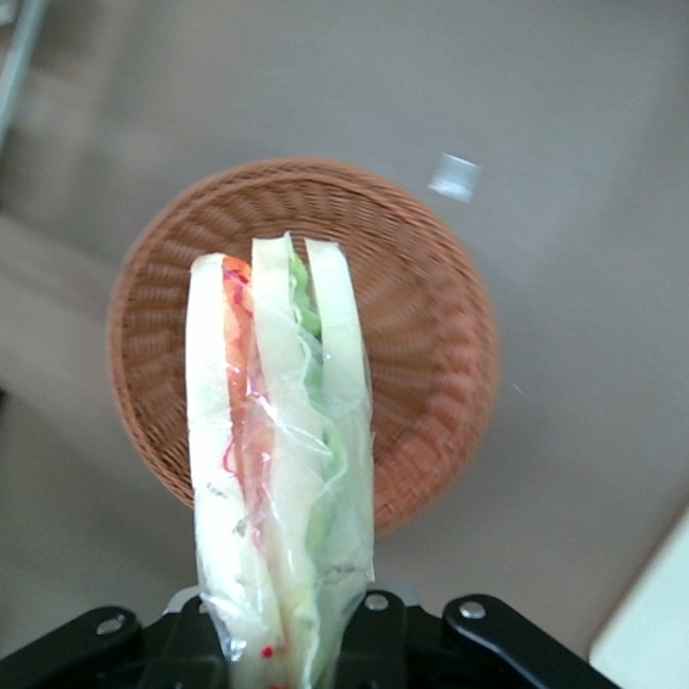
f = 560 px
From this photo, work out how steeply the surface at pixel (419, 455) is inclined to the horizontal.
58°
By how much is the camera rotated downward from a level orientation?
80°
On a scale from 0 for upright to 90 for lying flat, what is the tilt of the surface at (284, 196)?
30°
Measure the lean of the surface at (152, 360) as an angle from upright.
32°
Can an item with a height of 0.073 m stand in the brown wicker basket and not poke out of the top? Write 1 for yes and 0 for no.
0
